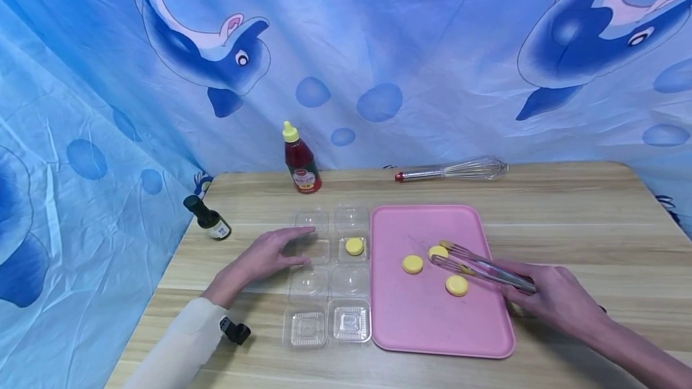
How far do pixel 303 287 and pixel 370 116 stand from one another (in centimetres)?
39.1

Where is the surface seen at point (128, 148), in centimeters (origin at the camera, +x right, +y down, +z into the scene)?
(-41.6, -9.8, 53.3)

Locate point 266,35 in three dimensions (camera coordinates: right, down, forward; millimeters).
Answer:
(-128, -286, 457)

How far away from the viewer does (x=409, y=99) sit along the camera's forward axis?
0.555 meters

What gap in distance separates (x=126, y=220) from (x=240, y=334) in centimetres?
31.0

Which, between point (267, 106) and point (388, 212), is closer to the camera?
point (267, 106)

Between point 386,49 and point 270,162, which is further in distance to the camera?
point 270,162

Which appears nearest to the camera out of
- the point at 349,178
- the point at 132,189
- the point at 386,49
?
the point at 386,49

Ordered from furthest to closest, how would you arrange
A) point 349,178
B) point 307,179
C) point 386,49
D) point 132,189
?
point 349,178 > point 307,179 > point 132,189 > point 386,49

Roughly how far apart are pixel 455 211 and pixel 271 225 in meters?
0.405

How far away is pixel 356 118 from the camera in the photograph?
58.7 cm

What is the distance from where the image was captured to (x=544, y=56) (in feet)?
1.468

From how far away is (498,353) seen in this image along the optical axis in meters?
0.459

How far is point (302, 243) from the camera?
24.40 inches

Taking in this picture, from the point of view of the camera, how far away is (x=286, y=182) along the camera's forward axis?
2.517ft

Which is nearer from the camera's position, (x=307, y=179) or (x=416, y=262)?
(x=416, y=262)

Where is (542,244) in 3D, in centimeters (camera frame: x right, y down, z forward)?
(37.1, 10.5, 57.1)

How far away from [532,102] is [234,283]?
61.8cm

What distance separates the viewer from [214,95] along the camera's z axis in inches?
22.87

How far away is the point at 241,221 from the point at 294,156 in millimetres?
218

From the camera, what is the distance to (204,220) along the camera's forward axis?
1.982 ft

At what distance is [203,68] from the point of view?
514mm

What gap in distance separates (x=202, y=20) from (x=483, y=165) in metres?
0.646
